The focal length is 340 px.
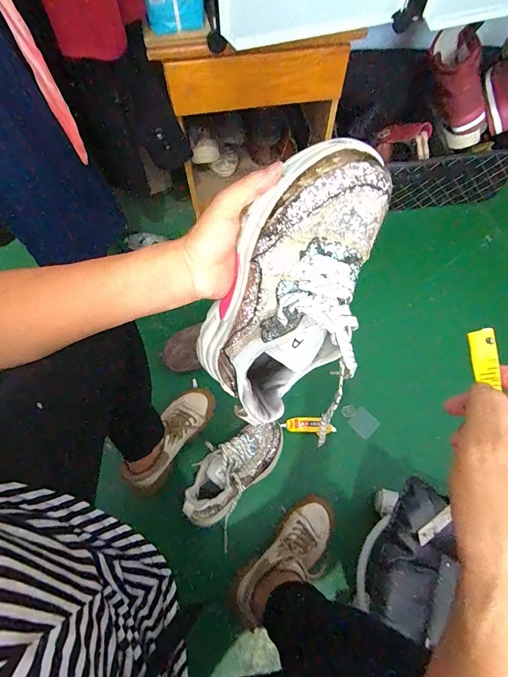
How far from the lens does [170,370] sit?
2.791 feet

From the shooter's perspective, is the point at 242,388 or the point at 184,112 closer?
the point at 242,388

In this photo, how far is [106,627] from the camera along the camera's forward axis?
12.50 inches

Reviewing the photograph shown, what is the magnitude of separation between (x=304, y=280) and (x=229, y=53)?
2.210ft

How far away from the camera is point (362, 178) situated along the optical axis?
0.265 meters

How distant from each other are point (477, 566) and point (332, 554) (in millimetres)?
579

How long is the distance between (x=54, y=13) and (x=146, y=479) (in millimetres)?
756

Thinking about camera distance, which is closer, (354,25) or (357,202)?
(357,202)

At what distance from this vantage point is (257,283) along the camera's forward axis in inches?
11.81

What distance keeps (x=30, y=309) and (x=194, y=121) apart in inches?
26.95

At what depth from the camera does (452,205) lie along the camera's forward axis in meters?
1.153

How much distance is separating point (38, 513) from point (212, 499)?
36.1 centimetres

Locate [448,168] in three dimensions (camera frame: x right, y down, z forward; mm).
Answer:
(578, -505, 1021)

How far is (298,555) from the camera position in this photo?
576 millimetres

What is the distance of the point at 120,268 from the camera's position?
31.2 centimetres

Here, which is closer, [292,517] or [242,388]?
[242,388]

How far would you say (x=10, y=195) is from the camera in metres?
0.582

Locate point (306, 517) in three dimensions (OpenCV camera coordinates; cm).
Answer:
(10.5, 35.7, 68.6)

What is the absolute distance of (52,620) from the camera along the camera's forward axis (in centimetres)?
25.0

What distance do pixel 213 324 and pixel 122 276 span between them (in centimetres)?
9.7

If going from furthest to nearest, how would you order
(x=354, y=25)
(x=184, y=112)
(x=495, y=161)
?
(x=495, y=161) > (x=184, y=112) > (x=354, y=25)

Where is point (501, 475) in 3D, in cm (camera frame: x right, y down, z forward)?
(12.0, 6.6, 16.6)

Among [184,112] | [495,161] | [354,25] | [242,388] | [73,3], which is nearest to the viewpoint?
[242,388]
